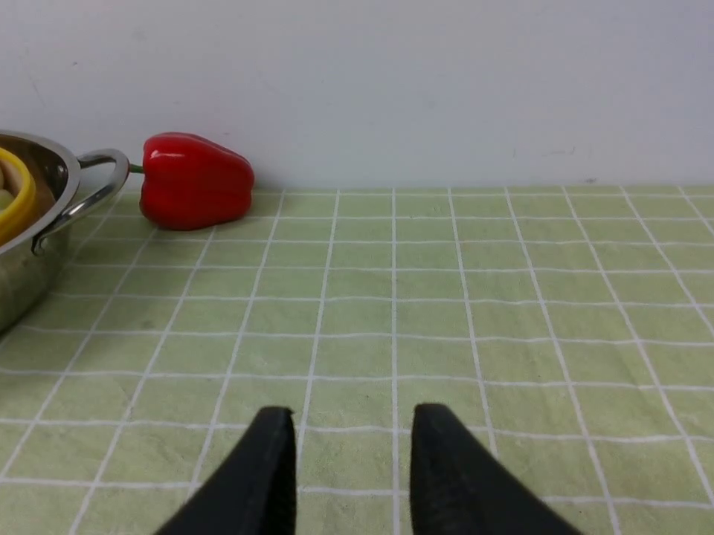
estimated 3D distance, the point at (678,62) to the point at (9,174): 45.9 centimeters
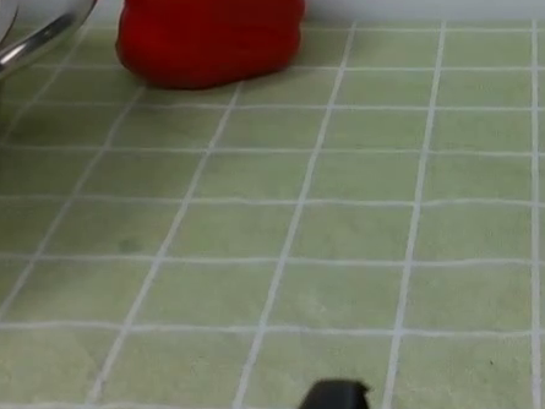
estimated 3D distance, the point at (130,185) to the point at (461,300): 15.5 centimeters
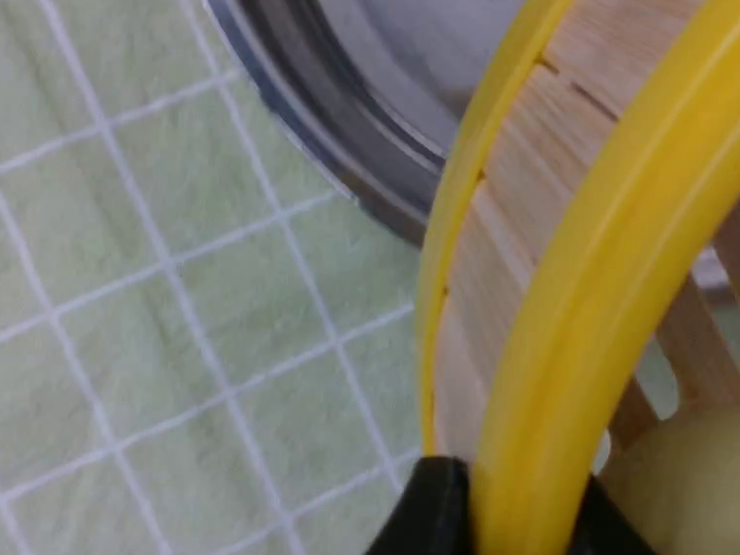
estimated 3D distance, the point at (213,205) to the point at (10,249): 5.8 centimeters
